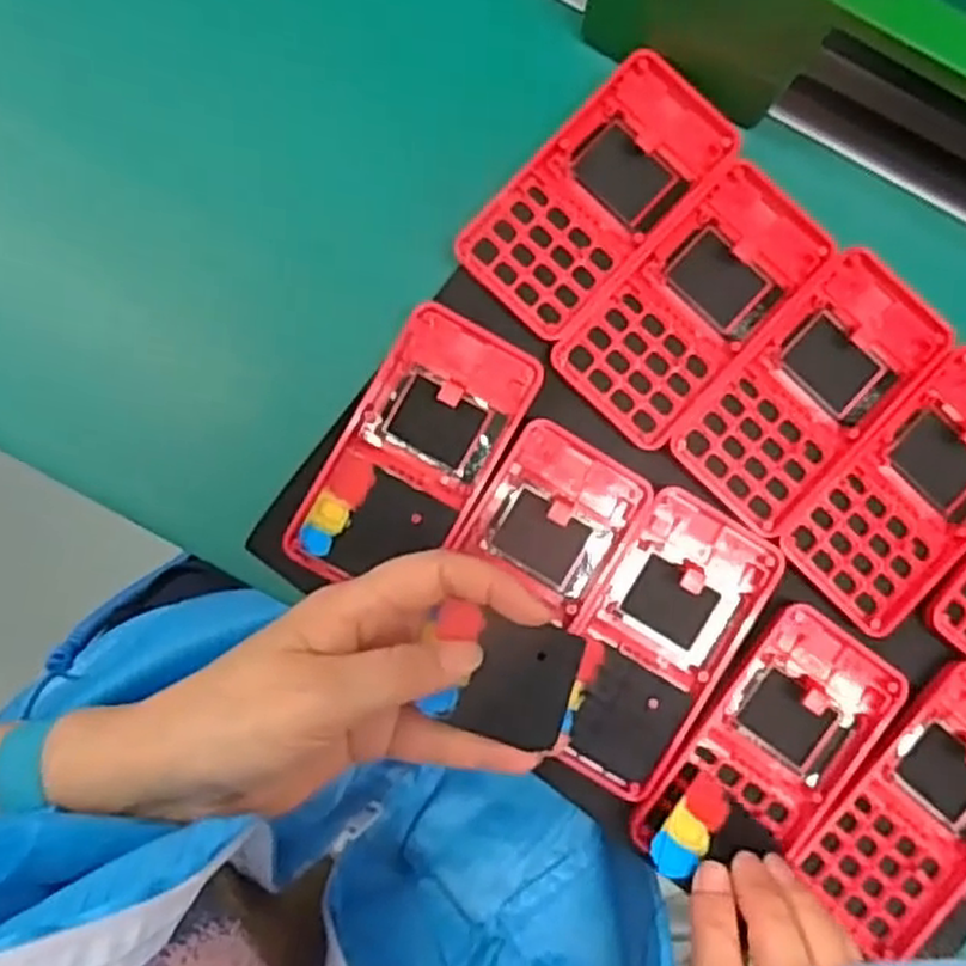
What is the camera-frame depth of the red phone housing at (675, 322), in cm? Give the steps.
Opposite edges: (790, 198), (595, 409)
Actual size parallel to the image plane ≈ 12.2 cm
Size in pixels = √((790 − 595)² + (409 − 198)²) = 287 px
Focal length ≈ 920 px
Depth = focal length × actual size ÷ size in pixels = 920 × 12.2 ÷ 287 = 39.1 cm
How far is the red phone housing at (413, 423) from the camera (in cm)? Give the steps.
Opposite edges: (482, 328), (337, 580)
Actual size parallel to the image plane ≈ 12.2 cm
Size in pixels = √((482 − 337)² + (580 − 328)²) = 291 px
Depth = focal length × actual size ÷ size in pixels = 920 × 12.2 ÷ 291 = 38.6 cm
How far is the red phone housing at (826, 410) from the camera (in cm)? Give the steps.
Opposite edges: (906, 285), (708, 490)
Actual size parallel to the image plane ≈ 12.1 cm
Size in pixels = √((906 − 708)² + (490 − 285)²) = 285 px
Depth = focal length × actual size ÷ size in pixels = 920 × 12.1 ÷ 285 = 39.1 cm
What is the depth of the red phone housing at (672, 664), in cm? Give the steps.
Opposite edges: (728, 517), (576, 769)
Actual size parallel to the image plane ≈ 12.4 cm
Size in pixels = √((728 − 576)² + (769 − 517)²) = 294 px
Depth = focal length × actual size ÷ size in pixels = 920 × 12.4 ÷ 294 = 38.8 cm
